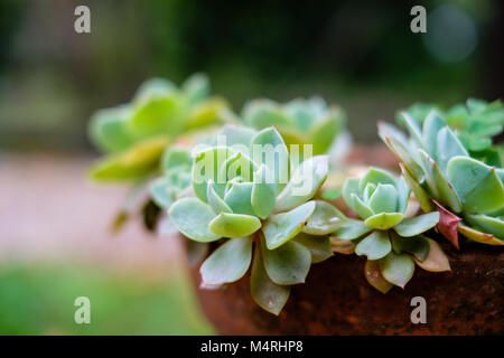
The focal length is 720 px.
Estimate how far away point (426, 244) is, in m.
0.336
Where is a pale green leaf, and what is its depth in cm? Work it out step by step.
Location: (234, 225)
Opposite edges: (210, 225), (260, 224)
Size in the image = √((260 − 210)² + (225 − 224)²) = 50 px
Real size ≈ 2.3 cm
Depth = focal length × real size ÷ size in the image = 720 × 2.3 ÷ 50 = 33.1 cm
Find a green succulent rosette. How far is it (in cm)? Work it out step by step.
Location: (257, 214)
Opposite edges: (223, 131), (288, 297)
Size in the image = √((288 − 223)² + (297 − 131)²) = 178 px
Real size ≈ 8.4 cm
Depth = focal length × real size ÷ size in the image = 720 × 8.4 ÷ 178 = 34.0 cm
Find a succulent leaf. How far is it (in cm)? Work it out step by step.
Location: (267, 288)
Opposite edges: (255, 246), (278, 313)
Size in the image = √((278 − 255)² + (313 − 246)²) = 71 px
Real size ≈ 3.3 cm
Depth = focal length × real size ÷ size in the image = 720 × 3.3 ÷ 71 = 33.5 cm
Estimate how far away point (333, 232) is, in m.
0.345
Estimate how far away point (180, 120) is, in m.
0.493
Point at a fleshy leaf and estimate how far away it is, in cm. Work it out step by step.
Location: (130, 161)
Opposite edges: (92, 177), (168, 143)
Size in the image = √((168 − 92)² + (177 − 143)²) = 83 px
Real size ≈ 5.4 cm
Depth = focal length × real size ÷ size in the image = 720 × 5.4 ÷ 83 = 46.8 cm
